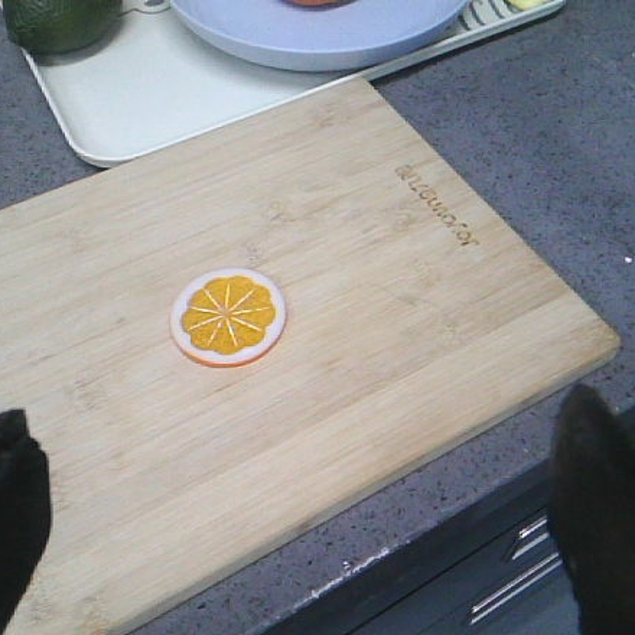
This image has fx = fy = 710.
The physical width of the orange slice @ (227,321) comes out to six centimetres.
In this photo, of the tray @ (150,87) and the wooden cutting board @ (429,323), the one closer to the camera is the wooden cutting board.
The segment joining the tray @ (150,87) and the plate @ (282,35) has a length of ten centimetres.
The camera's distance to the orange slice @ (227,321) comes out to thirty-five centimetres.
